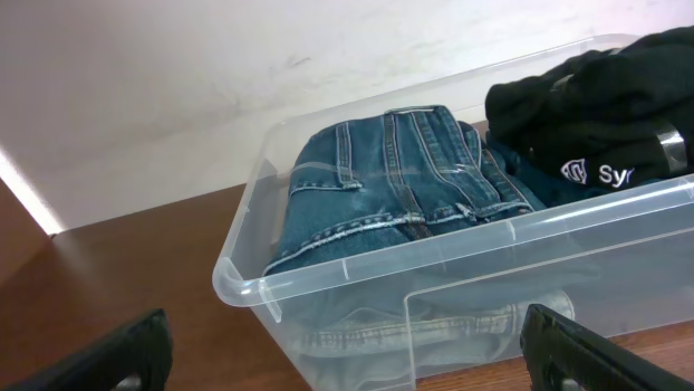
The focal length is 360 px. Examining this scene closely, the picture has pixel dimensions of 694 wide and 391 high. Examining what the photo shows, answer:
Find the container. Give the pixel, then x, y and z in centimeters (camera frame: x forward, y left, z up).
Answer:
(242, 279), at (20.4, 5.9, -4.8)

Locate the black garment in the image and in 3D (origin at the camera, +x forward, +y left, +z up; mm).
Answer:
[615, 118], at (243, -183, 52)

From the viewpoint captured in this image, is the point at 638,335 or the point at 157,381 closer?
the point at 157,381

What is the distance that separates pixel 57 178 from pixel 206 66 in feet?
1.137

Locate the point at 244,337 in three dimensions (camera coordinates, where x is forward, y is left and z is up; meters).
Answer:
(0.329, 0.093, -0.130)

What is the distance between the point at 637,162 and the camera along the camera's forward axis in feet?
0.761

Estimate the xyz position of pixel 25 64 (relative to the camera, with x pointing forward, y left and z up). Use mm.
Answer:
(546, 485, 198)

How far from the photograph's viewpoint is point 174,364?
1.063 ft

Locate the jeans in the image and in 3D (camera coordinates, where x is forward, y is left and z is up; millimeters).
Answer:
[403,187], at (263, -41, 6)

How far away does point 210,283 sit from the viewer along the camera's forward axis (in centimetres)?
41.4

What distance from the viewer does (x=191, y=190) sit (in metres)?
0.657

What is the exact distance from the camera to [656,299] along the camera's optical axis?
22.9cm

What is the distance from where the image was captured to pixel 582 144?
0.844 ft

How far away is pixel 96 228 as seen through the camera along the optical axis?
63.9cm

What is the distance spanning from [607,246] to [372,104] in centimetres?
26.9

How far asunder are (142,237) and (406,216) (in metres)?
0.488

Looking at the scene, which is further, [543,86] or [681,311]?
[543,86]

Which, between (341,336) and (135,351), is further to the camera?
(341,336)

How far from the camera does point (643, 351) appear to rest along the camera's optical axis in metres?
0.237

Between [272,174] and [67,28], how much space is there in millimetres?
452
